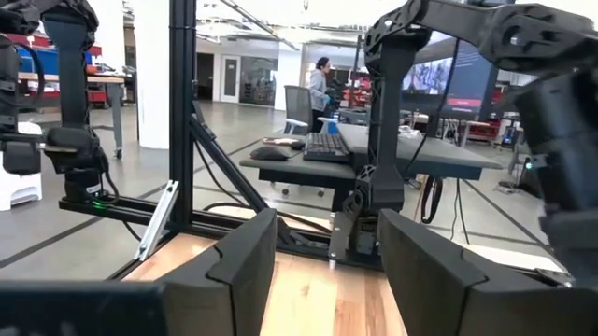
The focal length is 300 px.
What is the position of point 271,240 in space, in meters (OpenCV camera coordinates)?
(-0.009, 0.022, 0.093)

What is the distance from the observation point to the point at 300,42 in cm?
470.1

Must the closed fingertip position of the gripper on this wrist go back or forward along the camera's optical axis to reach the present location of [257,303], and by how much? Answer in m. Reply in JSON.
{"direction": "back", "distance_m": 0.030}

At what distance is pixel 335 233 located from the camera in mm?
606

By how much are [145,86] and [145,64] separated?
260 mm

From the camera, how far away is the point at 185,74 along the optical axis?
1.734ft

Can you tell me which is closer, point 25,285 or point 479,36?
point 25,285

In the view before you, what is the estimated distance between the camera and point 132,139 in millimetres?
4404

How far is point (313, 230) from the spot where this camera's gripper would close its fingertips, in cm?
56.4

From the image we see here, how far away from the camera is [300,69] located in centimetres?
481.7

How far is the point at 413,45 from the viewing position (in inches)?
18.90

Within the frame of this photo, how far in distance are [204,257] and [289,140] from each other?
109.5 cm

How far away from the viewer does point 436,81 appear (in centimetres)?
90.3

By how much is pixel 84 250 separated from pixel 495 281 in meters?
2.276

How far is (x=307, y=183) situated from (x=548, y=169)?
2.328 ft

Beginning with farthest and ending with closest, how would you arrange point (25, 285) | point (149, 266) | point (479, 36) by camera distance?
point (149, 266)
point (479, 36)
point (25, 285)

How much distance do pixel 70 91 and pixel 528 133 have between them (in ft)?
2.409

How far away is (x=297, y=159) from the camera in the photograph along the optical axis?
1.002 meters

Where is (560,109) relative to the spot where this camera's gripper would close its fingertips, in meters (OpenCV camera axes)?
(0.200, -0.067, 0.134)

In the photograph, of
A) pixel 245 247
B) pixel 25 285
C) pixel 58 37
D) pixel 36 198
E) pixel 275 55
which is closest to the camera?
pixel 25 285

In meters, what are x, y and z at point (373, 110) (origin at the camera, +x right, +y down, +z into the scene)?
(0.125, -0.100, 0.513)

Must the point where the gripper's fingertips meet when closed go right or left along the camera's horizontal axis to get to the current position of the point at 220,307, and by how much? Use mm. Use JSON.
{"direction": "left", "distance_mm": 24}

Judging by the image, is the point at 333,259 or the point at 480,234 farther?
the point at 480,234

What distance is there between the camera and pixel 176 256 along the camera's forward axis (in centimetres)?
52.2

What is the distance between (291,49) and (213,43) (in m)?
1.268

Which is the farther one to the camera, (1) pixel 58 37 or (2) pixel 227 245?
(1) pixel 58 37

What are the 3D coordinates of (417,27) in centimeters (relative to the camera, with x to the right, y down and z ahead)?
(18.1, -21.8, 46.2)
